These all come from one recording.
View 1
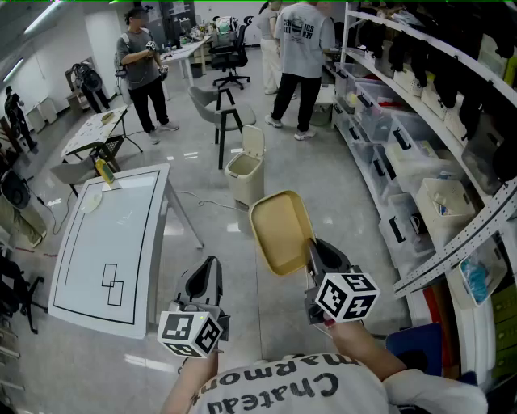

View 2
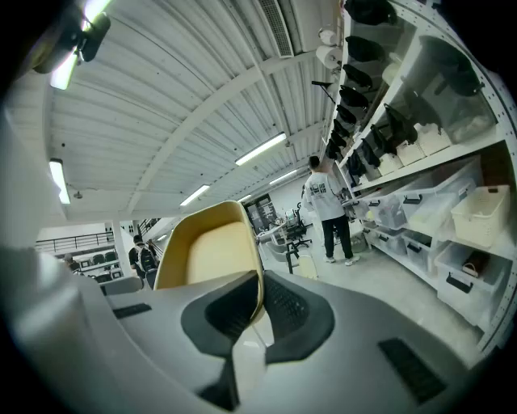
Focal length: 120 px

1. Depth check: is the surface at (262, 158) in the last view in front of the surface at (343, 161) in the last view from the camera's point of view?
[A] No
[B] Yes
A
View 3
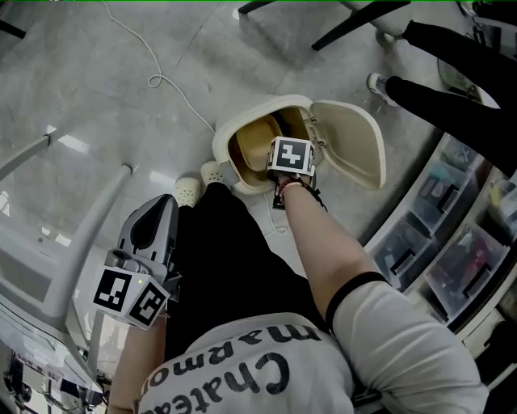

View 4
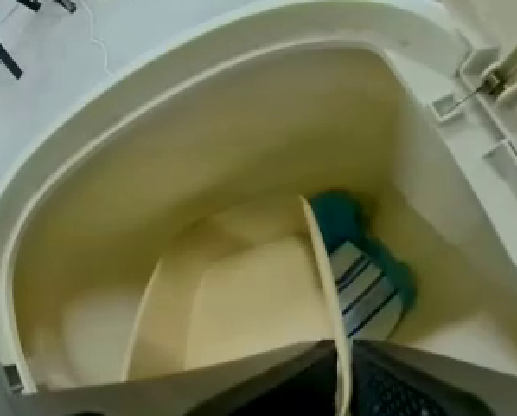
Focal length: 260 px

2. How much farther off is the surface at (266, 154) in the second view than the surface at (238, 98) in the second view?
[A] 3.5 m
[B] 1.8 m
B
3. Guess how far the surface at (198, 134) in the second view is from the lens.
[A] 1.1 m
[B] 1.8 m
B
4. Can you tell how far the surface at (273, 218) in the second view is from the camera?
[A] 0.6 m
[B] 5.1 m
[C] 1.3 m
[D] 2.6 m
B
